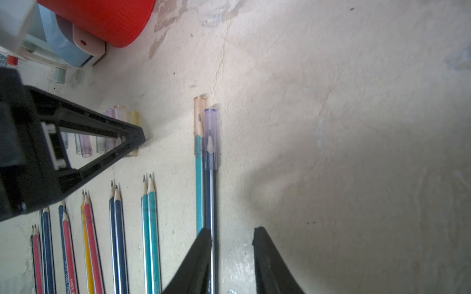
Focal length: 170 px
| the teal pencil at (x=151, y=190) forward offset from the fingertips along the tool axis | 7 centimetres |
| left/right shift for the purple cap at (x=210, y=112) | Left 2 centimetres |
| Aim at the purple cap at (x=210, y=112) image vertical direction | Up |
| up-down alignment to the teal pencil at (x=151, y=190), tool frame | Down 2 centimetres |
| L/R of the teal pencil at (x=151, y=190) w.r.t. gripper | Left |
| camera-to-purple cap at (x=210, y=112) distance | 15 centimetres |
